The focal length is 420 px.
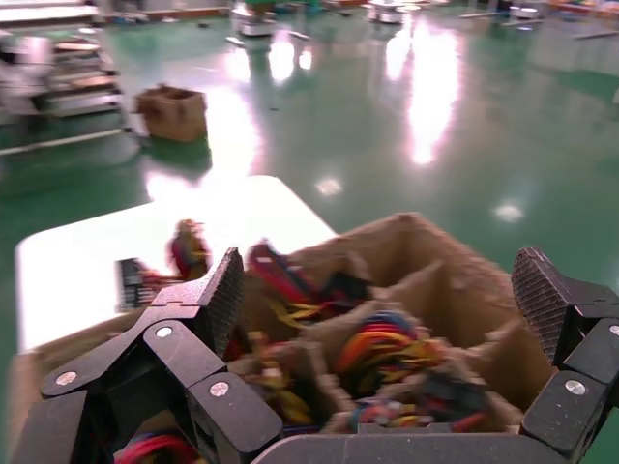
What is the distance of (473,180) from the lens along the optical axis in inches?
95.18

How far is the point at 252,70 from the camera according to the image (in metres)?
4.319

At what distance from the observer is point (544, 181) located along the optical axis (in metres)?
2.374

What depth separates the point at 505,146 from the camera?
275.1 centimetres

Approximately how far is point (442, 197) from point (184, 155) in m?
1.659

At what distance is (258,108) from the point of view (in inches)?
135.70

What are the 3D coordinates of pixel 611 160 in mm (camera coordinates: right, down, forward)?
(1953, -462, 2546)

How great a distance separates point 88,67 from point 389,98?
226.9 cm

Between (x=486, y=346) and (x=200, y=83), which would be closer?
(x=486, y=346)

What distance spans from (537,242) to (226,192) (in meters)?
1.563

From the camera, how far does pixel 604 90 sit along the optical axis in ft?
11.900

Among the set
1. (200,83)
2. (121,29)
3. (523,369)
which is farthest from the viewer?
(121,29)

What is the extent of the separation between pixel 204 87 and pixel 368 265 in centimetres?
379.2

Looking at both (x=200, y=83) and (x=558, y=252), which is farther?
(x=200, y=83)

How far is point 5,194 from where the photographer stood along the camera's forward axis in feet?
8.116

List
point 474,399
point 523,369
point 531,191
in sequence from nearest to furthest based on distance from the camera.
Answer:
point 474,399 < point 523,369 < point 531,191

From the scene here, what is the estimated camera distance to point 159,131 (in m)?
3.041

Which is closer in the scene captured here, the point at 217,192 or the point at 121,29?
the point at 217,192

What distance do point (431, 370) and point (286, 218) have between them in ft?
2.144

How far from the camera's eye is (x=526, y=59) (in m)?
4.499

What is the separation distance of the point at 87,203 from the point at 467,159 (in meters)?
2.227

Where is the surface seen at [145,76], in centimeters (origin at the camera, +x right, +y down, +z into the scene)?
(-157.0, -149.9, 422.9)

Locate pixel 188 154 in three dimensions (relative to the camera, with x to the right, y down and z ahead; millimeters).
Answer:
(-777, -503, 2814)
